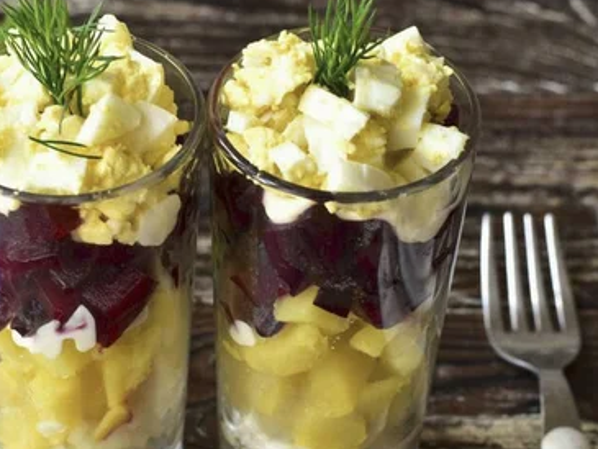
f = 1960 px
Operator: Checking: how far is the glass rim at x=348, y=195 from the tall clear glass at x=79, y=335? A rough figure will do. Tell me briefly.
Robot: Roughly 0.08 m in a straight line.
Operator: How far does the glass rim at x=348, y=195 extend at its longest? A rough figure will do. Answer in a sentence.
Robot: It's about 0.06 m long.
